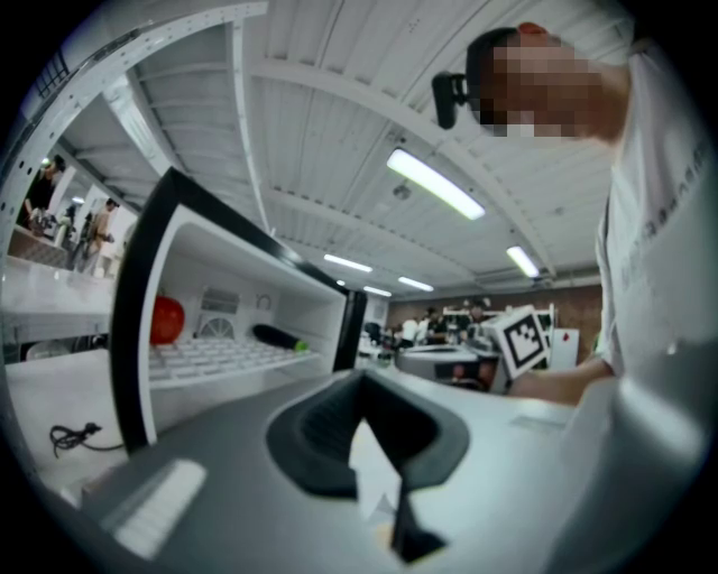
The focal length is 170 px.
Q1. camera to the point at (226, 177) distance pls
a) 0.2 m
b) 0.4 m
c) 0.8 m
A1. c)

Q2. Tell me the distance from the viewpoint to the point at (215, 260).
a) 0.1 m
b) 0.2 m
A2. b)

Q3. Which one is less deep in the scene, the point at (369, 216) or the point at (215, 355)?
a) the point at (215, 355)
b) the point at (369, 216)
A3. a)

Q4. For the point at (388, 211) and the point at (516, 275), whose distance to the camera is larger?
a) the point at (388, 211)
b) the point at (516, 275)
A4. b)

